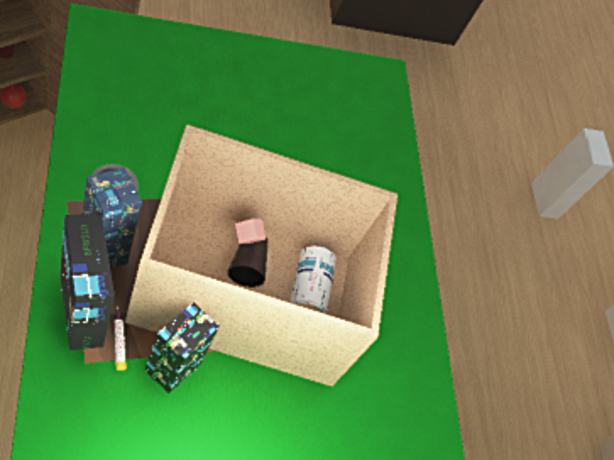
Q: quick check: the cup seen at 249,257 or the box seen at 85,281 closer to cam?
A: box
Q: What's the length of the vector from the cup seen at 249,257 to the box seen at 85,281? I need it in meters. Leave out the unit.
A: 0.36
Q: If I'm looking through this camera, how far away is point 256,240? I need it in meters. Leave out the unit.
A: 1.48
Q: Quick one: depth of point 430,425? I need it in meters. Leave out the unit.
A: 1.49
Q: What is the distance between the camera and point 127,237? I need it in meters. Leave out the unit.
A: 1.38
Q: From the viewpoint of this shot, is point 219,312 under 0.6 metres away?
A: No
